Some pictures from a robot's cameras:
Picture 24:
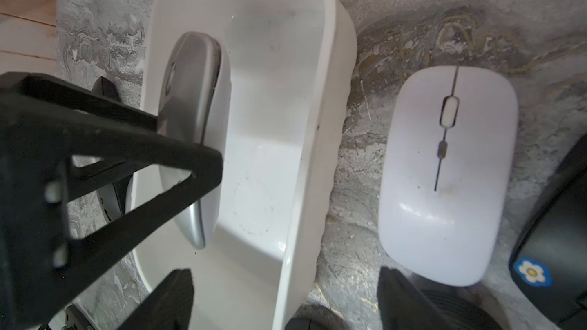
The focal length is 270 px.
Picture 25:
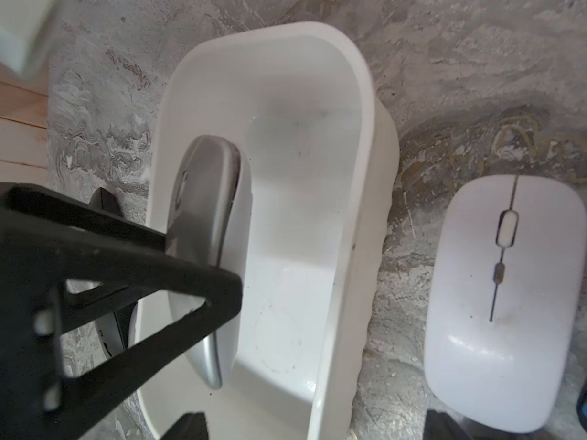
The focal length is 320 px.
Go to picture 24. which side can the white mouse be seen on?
right
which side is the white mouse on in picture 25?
right
